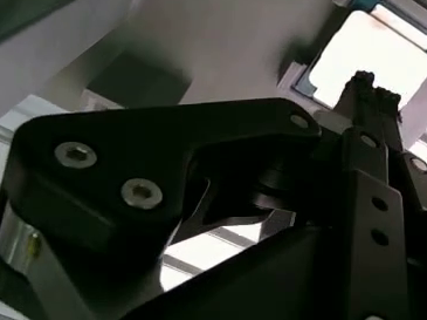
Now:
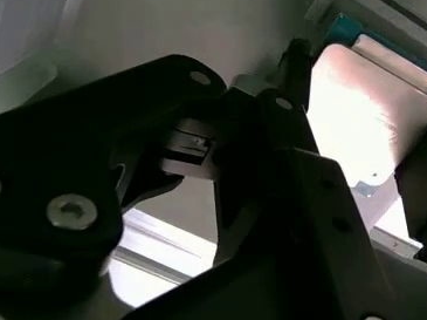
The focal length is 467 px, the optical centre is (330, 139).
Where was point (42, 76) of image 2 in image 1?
[111, 51]
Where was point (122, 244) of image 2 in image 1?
hidden
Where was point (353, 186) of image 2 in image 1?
hidden
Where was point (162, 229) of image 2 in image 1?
hidden
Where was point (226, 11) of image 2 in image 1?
out of view
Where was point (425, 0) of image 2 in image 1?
out of view
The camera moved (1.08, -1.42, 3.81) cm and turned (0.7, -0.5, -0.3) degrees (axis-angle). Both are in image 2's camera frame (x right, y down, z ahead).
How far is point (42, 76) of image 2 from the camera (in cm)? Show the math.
Same point in image 1: (111, 51)
Lens distortion: small
Corrected for the turn = (111, 51) rotated by (-0.7, 0.5, 0.3) degrees = (117, 56)
Shift in x = 117 − 42 = 75 px
Pixels from centre = 117 − 330 = -213 px
Depth = (focal length × move right − pixels from centre × move ahead) / shift = (467 × 1.08 − (-213) × 3.81) / 75 = (504.36 − (-811.53)) / 75 = 1315.89 / 75 = 17.5 cm
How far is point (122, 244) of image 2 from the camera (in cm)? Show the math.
Same point in image 1: hidden, so can't triangulate
Depth by eye ≈ 22.7 cm
